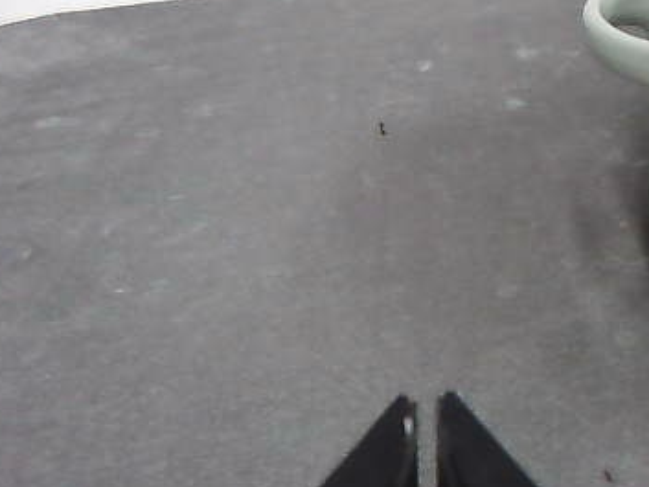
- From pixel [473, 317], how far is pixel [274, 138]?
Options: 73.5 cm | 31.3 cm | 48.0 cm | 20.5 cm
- 20.5 cm
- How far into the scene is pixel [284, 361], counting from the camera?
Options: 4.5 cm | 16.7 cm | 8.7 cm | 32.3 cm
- 32.3 cm
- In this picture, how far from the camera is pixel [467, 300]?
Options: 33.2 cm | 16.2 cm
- 33.2 cm
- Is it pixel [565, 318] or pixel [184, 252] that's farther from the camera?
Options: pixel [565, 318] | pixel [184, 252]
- pixel [184, 252]
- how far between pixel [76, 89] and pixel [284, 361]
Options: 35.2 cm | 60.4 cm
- 35.2 cm
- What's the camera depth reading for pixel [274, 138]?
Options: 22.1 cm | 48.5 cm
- 48.5 cm
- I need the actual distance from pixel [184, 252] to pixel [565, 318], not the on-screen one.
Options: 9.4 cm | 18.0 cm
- 18.0 cm
